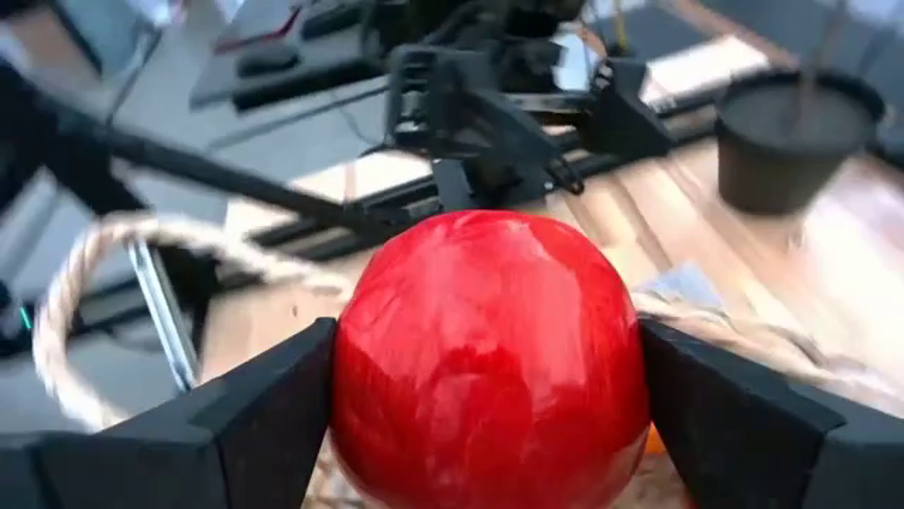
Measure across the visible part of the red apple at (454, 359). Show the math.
Physical span ≈ 6.4 cm
Edges: (335, 359), (641, 359)
Apparent span = 641 − 335 = 306 px
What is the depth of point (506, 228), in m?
0.10
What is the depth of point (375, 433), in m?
0.09
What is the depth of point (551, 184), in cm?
50.8
